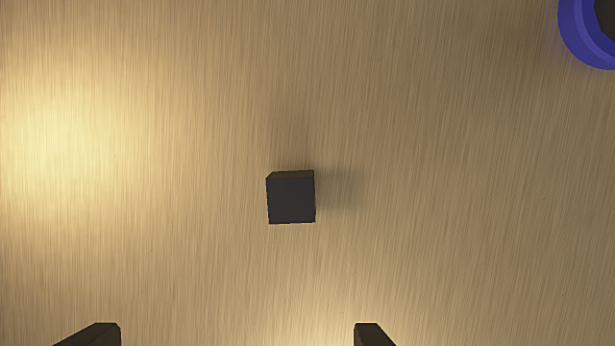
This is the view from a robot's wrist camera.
Query: Distance of the block seen at (291, 197) from the lens?
Result: Roughly 250 mm.
Query: Please determine whether the point at (582, 2) is closer to the camera than the point at (71, 221).
Result: Yes.
Query: How much distance separates the camera from the point at (369, 14)?
Result: Roughly 262 mm.
